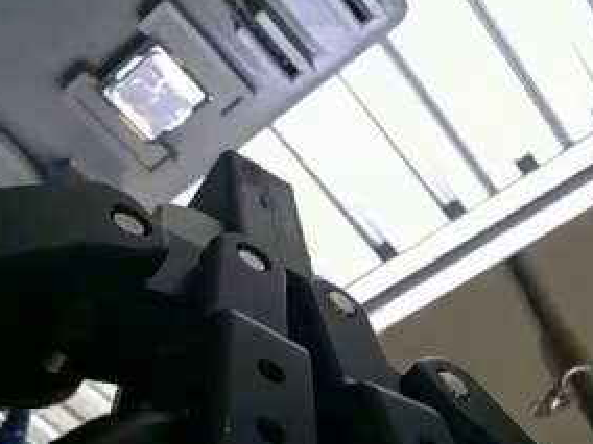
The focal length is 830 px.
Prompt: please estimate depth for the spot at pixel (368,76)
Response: 0.371 m

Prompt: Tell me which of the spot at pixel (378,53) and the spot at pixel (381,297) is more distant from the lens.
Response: the spot at pixel (381,297)

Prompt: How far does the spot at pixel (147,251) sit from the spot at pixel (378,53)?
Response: 0.277 m

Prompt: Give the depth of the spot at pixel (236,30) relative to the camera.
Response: 0.326 m

